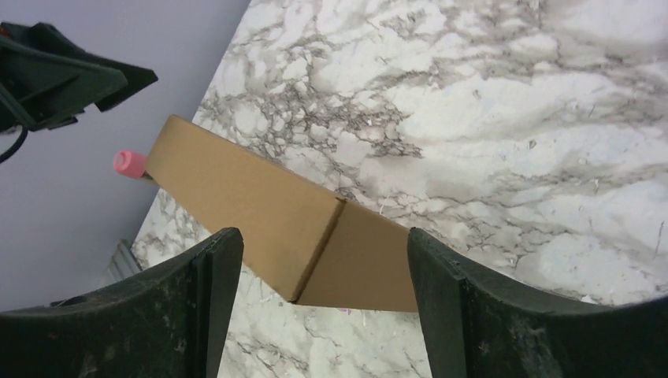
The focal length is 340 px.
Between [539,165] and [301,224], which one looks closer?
[301,224]

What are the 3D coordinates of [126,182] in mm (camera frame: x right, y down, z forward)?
(-449, -19, 727)

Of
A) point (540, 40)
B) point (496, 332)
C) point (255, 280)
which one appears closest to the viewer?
point (496, 332)

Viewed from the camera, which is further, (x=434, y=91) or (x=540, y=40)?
(x=434, y=91)

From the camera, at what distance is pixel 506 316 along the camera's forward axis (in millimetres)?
62

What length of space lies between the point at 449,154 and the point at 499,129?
0.051 meters

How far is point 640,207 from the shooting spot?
0.800ft

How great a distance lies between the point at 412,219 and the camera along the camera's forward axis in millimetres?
350

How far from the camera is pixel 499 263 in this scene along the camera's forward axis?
11.37 inches

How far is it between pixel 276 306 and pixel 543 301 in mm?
396

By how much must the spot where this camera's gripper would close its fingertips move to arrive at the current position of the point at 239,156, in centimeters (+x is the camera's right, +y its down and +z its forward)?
(-6.4, -4.4, 9.5)

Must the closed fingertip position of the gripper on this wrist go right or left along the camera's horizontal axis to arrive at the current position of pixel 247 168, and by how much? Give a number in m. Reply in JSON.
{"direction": "left", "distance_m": 0.055}

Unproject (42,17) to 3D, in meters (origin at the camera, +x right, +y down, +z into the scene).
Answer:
(-0.488, -0.289, 0.564)

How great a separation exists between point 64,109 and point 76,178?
1.534 feet

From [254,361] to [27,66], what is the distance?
37.7cm

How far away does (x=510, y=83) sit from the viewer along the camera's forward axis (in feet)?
1.082

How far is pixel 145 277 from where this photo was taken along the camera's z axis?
0.295 feet

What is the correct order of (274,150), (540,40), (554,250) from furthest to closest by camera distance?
(274,150)
(540,40)
(554,250)

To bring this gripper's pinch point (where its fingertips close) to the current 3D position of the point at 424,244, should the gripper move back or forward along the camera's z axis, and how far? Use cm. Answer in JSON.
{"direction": "back", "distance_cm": 3.1}

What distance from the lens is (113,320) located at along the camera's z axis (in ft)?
0.208

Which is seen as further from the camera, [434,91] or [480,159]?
[434,91]

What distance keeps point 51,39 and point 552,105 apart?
0.494 metres

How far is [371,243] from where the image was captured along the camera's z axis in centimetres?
20.4

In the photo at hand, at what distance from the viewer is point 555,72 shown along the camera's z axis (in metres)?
0.307

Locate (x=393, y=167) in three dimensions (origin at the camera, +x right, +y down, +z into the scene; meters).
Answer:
(0.064, -0.026, 0.383)

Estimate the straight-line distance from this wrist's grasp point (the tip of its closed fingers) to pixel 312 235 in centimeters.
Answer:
3.1

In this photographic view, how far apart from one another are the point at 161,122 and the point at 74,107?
18.72 inches
